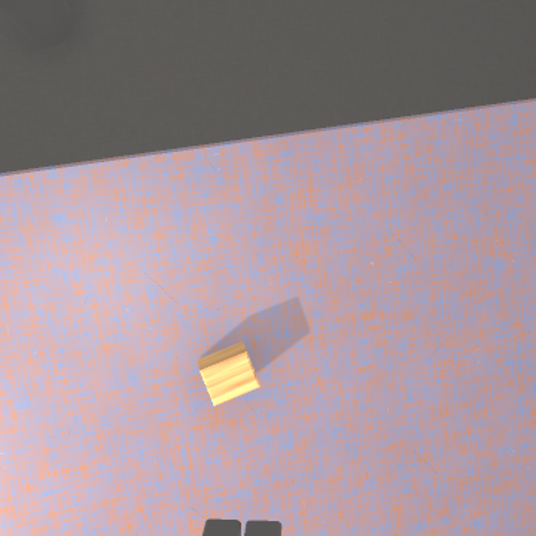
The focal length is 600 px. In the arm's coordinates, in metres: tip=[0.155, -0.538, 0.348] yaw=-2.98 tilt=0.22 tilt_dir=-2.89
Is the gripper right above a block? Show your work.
Block: pixel (228, 372)
Spot straight below the gripper: (192, 296)
Offset right in the image ≈ 0.022 m
Offset up in the image ≈ -0.046 m
Image right, in the arm's axes = (cos(yaw), sin(yaw)) = (cos(-2.98), sin(-2.98)) = (-0.987, -0.161)
Image up, in the arm's axes = (-sin(yaw), cos(yaw)) = (0.161, -0.987)
Move = offset right × image right + offset up × image up = 0.022 × (-0.987, -0.161) + (-0.046) × (0.161, -0.987) = (-0.029, 0.042) m
Target = tip + move = (0.155, -0.538) + (-0.029, 0.042) = (0.126, -0.496) m
Length of the move = √((-0.029)² + 0.042²) = 0.051 m
Lined up (within 0.02 m)? 0.051 ≥ 0.02, so no
